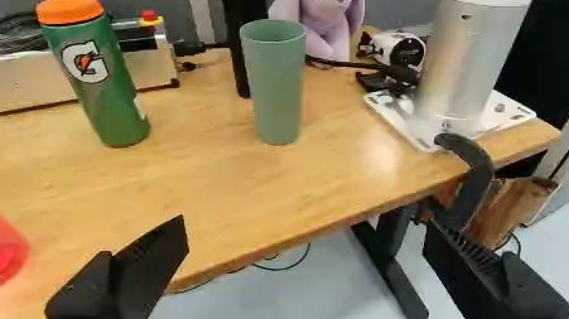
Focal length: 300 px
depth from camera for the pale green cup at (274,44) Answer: Looks like 359 mm.
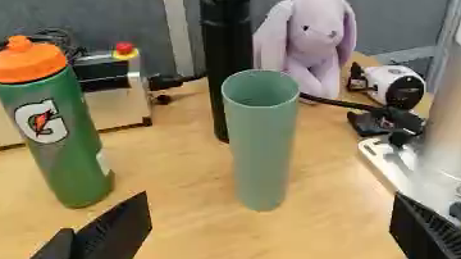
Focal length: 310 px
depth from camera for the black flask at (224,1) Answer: Looks like 379 mm.
